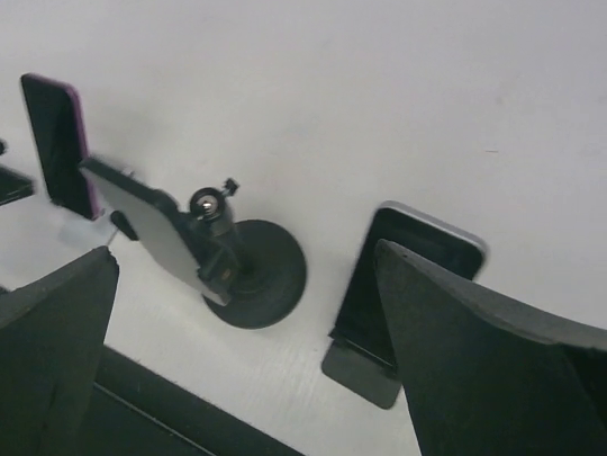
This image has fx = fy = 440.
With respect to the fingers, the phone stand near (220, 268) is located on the left.
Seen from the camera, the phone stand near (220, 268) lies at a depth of 26.6 cm.
